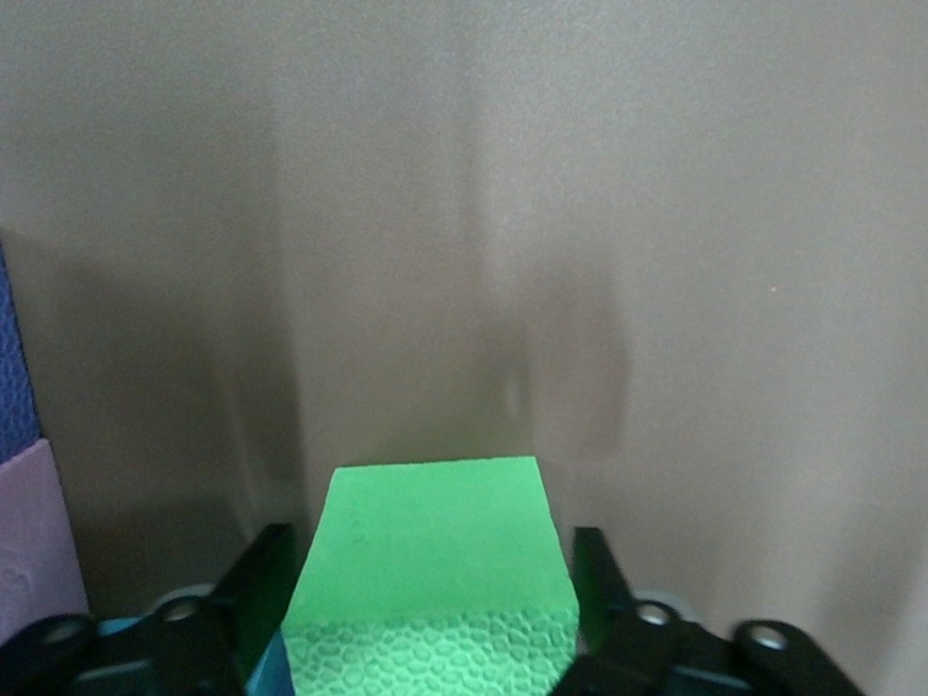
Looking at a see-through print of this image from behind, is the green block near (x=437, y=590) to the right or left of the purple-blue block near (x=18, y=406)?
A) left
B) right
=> A
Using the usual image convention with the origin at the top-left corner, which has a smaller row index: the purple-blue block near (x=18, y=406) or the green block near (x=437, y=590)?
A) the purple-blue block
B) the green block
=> A
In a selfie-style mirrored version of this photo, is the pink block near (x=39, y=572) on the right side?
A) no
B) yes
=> B
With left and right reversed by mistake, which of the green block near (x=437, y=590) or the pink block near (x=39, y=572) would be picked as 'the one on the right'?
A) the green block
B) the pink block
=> B
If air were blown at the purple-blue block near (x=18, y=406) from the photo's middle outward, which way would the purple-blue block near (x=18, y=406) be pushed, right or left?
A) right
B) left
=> B
